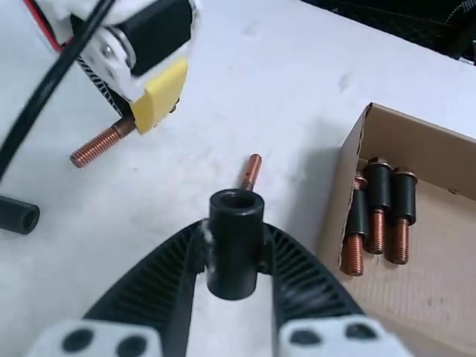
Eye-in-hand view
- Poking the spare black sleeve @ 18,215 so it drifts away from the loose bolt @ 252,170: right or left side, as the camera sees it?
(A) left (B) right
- (B)
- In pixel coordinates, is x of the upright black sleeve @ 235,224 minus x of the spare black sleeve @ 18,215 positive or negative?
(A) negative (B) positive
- (B)
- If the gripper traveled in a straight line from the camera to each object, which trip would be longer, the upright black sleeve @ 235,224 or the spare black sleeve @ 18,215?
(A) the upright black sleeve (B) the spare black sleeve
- (B)
